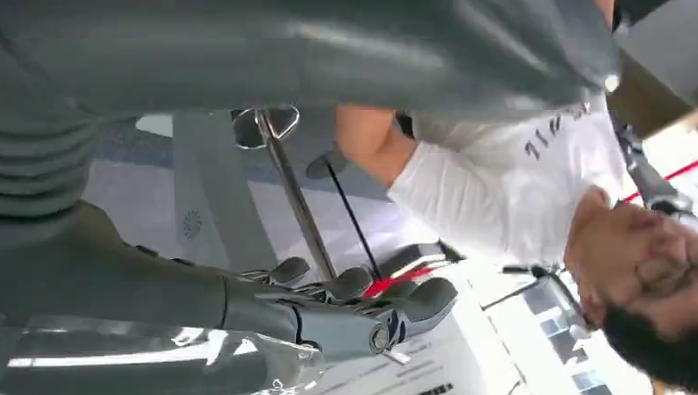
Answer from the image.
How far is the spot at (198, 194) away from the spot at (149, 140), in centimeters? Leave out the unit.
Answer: 49.6
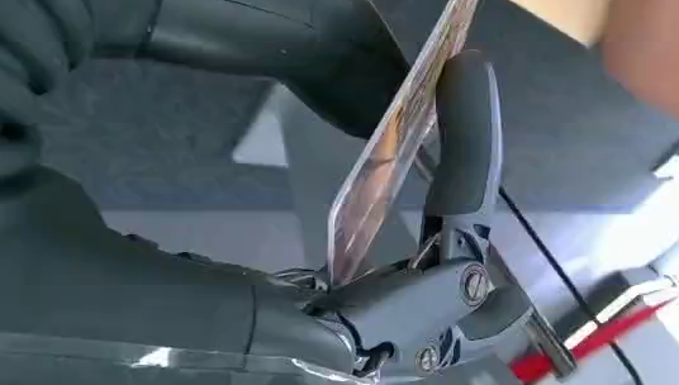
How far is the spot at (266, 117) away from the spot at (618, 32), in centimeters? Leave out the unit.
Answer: 110.4
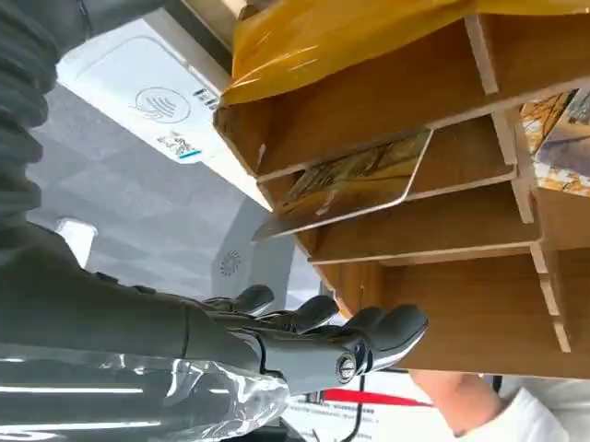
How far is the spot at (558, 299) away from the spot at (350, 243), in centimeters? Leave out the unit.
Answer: 8.8
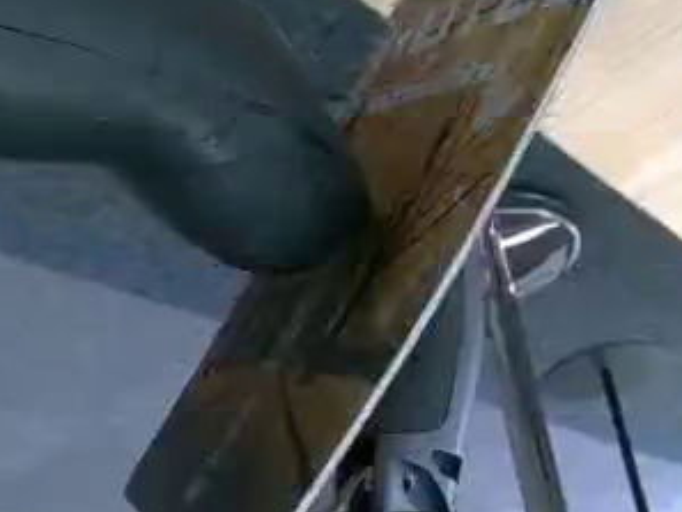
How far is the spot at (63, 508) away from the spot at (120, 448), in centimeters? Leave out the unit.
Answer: 40.6
